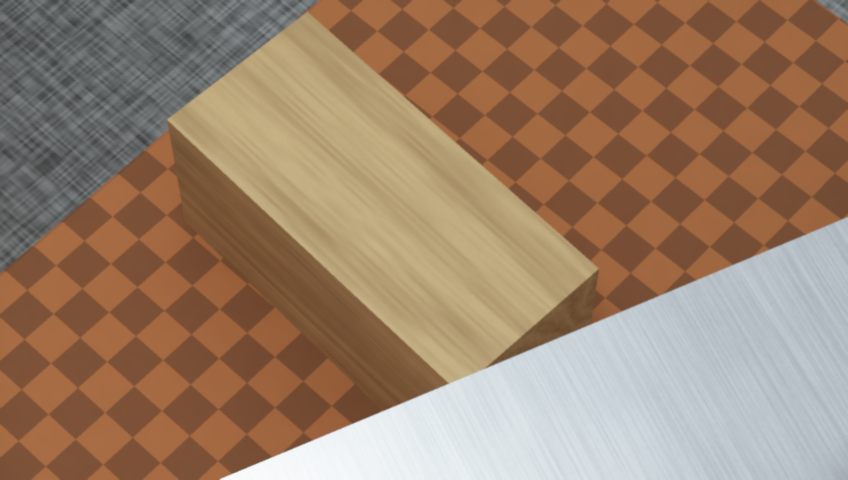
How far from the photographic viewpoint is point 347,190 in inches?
26.92

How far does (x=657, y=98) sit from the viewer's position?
2.542 feet

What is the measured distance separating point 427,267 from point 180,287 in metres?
0.10

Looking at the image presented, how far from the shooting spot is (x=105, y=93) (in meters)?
1.90

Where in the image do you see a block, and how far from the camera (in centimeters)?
[369, 221], 67.8 centimeters

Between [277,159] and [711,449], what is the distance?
23.6 centimetres

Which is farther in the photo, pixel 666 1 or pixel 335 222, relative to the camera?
pixel 666 1

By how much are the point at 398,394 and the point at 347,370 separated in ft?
0.10

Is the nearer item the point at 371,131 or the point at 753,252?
the point at 371,131

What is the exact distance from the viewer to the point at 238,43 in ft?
6.33

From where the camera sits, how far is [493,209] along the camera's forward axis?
68.1 centimetres

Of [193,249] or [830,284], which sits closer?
[830,284]

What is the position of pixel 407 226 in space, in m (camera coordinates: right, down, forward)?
(-0.005, -0.004, 0.678)

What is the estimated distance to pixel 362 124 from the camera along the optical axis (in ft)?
2.28

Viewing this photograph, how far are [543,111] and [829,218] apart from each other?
102 millimetres

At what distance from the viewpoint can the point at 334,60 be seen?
27.82 inches

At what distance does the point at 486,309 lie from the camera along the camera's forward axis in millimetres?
664

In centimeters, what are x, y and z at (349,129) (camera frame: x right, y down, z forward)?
(-2.3, -3.4, 69.4)
